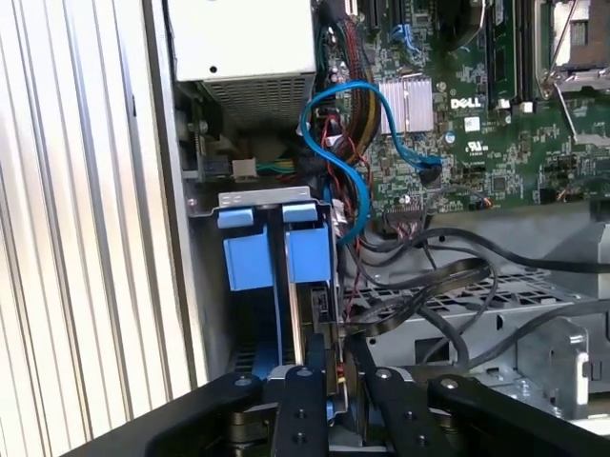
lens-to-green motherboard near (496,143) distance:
13 in.
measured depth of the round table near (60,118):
Not in frame.
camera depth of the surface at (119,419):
14 in.
